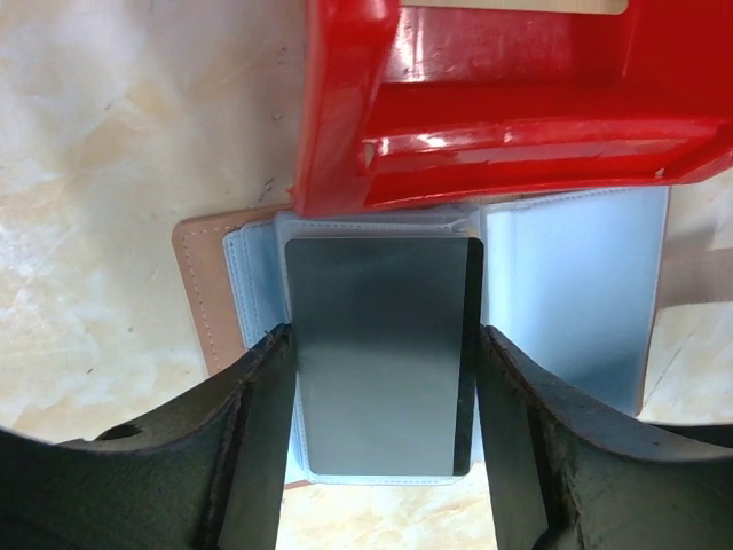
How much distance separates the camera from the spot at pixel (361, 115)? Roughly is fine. about 0.08 metres
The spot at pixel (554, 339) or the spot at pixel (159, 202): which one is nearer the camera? the spot at pixel (159, 202)
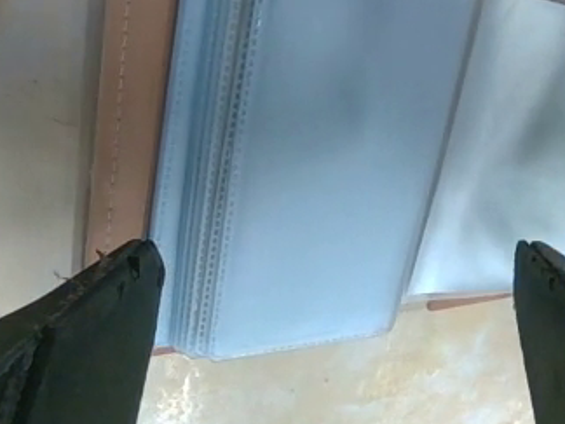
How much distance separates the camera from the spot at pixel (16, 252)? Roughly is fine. about 0.16 metres
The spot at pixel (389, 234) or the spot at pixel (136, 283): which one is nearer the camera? the spot at pixel (136, 283)
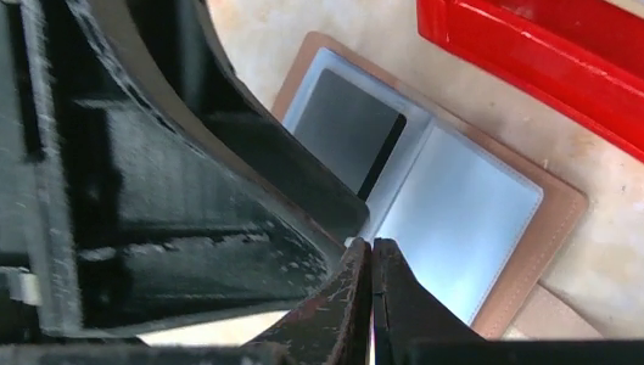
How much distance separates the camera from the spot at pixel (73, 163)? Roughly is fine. about 0.14 metres
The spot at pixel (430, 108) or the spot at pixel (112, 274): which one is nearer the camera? the spot at pixel (112, 274)
